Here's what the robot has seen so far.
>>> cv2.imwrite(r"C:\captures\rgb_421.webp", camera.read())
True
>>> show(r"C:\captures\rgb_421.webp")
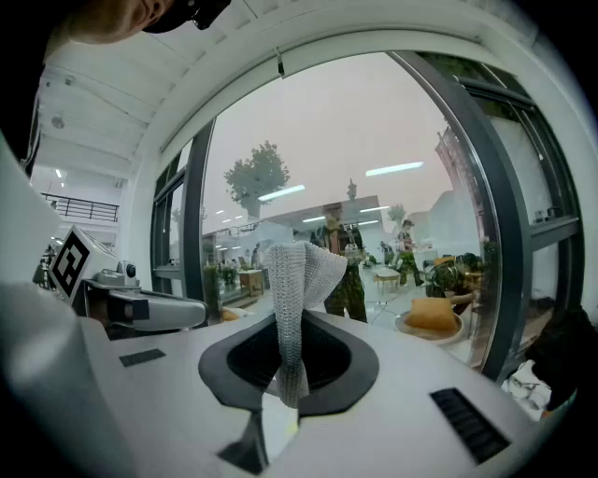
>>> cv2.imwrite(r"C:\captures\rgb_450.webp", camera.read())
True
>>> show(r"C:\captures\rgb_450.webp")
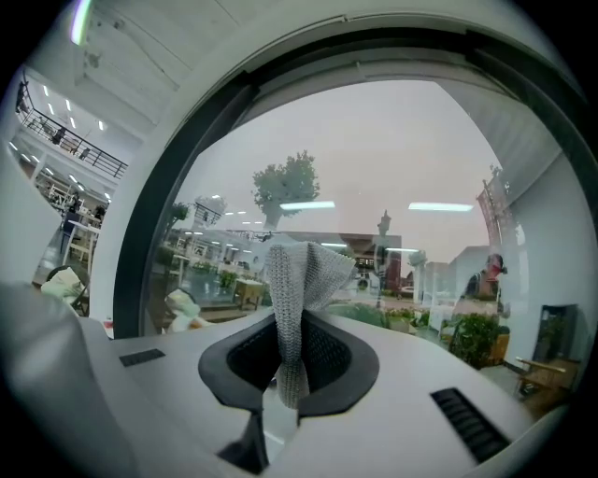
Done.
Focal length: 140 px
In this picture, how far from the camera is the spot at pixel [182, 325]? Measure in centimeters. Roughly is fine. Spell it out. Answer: one hundred three centimetres
